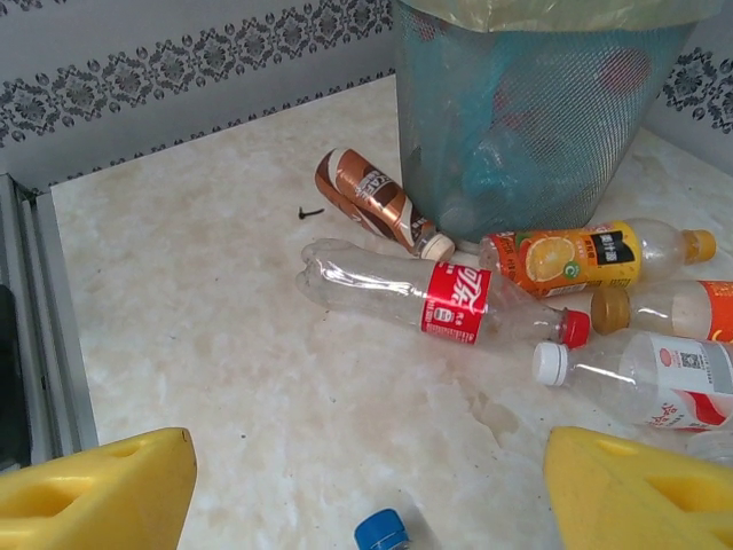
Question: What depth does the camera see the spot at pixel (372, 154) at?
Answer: 574 millimeters.

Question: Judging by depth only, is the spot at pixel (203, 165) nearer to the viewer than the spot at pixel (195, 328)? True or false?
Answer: False.

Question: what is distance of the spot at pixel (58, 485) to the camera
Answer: 71 millimeters.

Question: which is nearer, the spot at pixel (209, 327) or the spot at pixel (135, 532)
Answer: The spot at pixel (135, 532).

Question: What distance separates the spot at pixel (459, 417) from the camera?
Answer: 351 millimeters.

